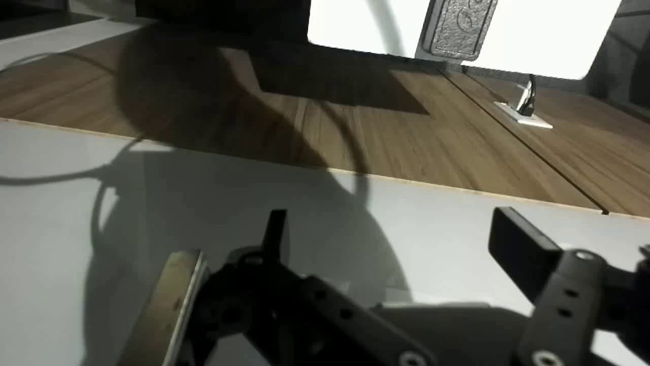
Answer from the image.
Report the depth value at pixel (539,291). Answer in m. 0.128 meters, roughly.
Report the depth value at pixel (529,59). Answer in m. 0.382 meters, roughly.
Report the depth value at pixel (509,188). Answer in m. 0.554 meters, roughly.
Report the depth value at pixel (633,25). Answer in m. 1.244 meters, roughly.
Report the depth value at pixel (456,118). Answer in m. 0.826 meters, roughly.
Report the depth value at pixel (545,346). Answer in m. 0.073 meters, roughly.
